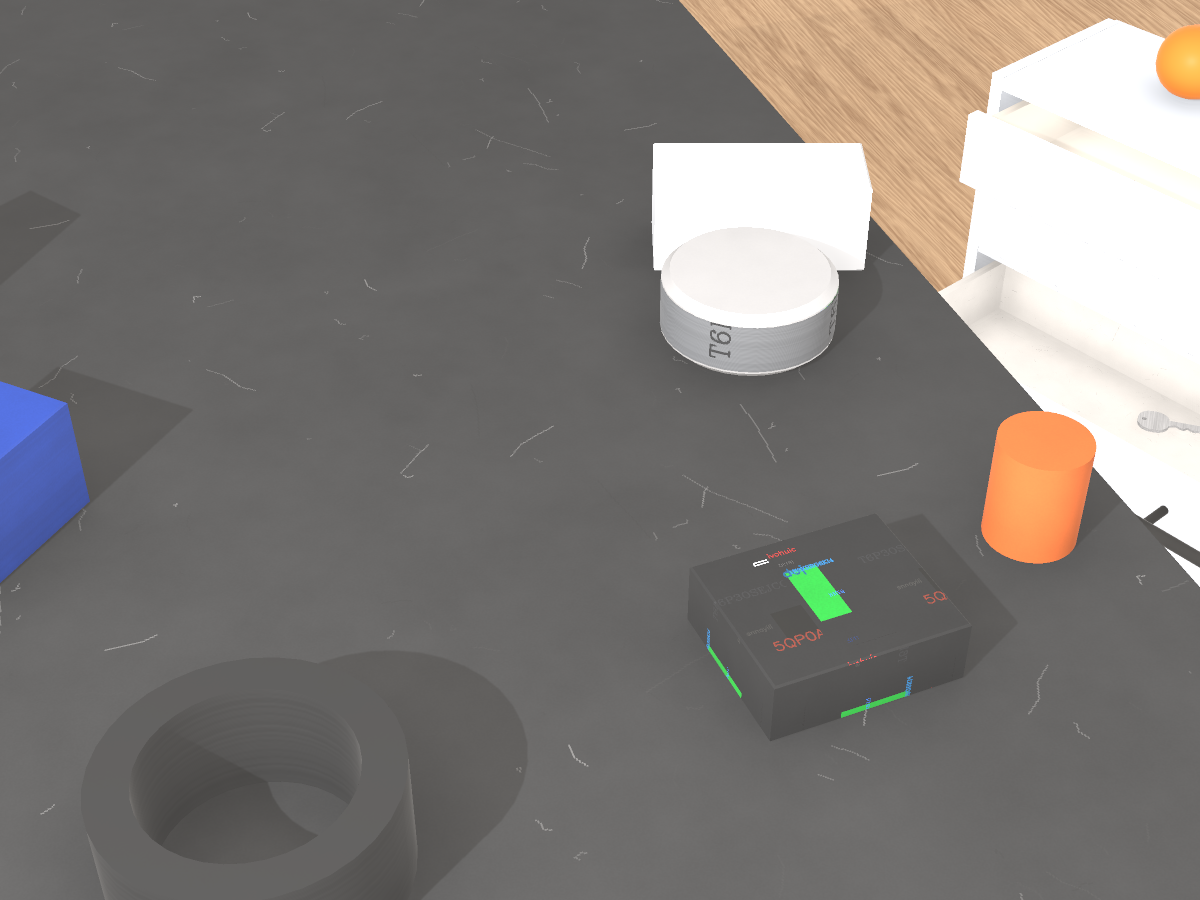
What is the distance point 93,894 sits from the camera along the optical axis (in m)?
0.614

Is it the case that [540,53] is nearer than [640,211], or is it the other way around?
[640,211]

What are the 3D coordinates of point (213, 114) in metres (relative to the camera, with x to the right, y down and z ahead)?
(-0.227, -0.197, 1.055)

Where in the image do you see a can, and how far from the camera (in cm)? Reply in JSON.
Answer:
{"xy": [748, 301], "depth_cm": 83.6}

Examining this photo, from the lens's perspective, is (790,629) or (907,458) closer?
(790,629)

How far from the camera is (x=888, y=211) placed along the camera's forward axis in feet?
7.336

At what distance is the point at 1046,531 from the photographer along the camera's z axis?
2.411 ft

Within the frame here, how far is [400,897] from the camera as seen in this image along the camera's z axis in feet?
1.981

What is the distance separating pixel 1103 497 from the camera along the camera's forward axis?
77.9 cm

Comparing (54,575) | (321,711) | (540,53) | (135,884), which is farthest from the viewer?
(540,53)

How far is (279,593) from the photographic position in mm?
732

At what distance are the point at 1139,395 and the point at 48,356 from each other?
1.075 m

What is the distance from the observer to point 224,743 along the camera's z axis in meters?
0.636

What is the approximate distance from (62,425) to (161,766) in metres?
0.189

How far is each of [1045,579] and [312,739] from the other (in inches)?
12.06

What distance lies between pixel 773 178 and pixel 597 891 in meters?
0.412

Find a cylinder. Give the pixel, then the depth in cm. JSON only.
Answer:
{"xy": [1037, 486], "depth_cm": 72.1}

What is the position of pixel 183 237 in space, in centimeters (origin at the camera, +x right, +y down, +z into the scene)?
(-21.9, -11.2, 94.8)

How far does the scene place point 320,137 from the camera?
3.389 feet
